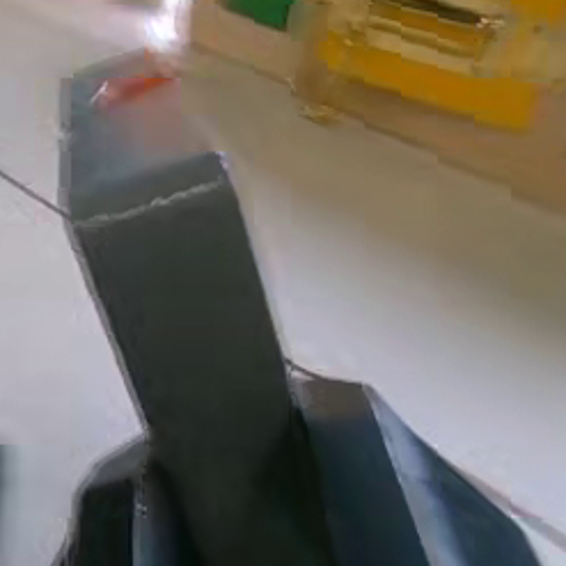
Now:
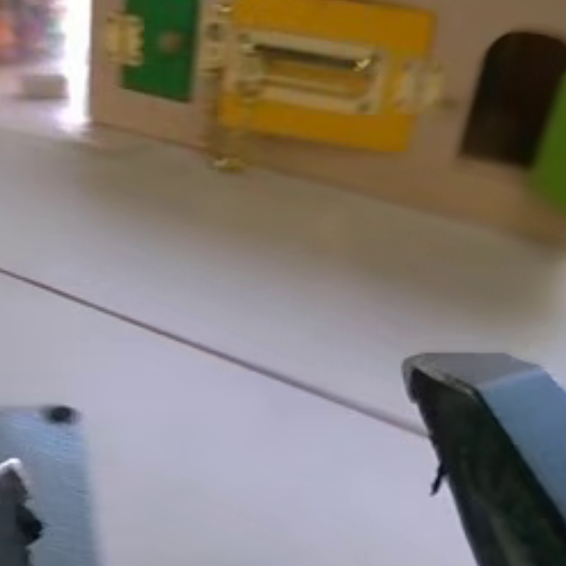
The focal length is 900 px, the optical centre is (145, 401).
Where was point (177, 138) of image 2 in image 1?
[270, 73]
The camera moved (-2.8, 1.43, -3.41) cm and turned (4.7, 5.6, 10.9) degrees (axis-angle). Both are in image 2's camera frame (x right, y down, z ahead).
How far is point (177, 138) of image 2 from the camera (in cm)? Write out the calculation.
In image 1: (270, 73)
Lens distortion: small
Corrected for the turn = (270, 73) rotated by (-4.7, -5.6, -10.9) degrees = (124, 147)
Disparity in x = 124 - 177 = -53 px
Pixels from centre = 124 - 145 = -21 px
Depth = (focal length * move right - pixels from centre * move ahead) / disparity = (900 * (-2.8) - (-21) * (-3.41)) / (-53) = (-2520 - 71.61) / (-53) = -2591.61 / (-53) = 48.9 cm
